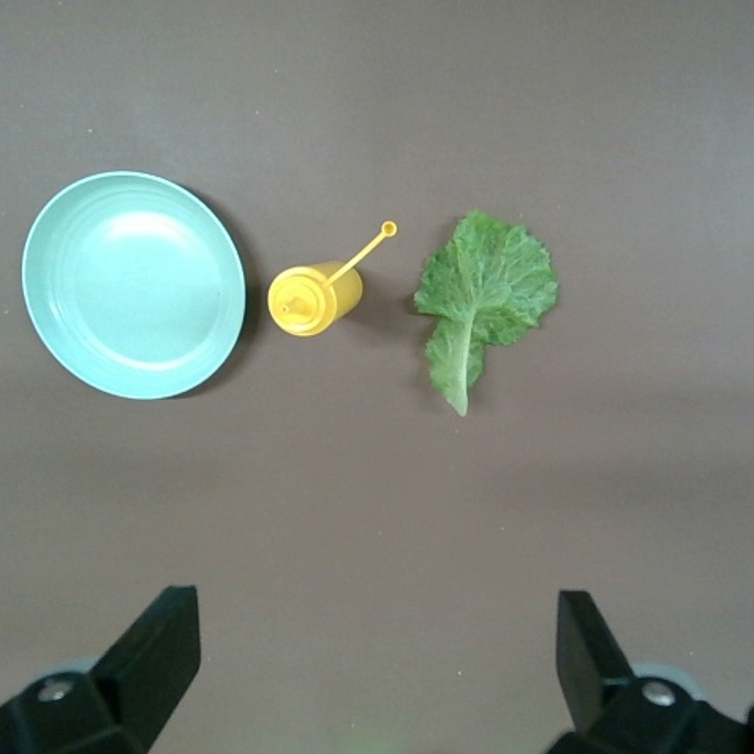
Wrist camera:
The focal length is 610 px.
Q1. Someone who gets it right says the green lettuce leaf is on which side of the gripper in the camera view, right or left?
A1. Right.

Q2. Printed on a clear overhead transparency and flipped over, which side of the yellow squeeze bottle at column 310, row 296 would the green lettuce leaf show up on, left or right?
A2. Left.

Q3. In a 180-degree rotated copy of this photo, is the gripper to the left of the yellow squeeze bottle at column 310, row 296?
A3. Yes.

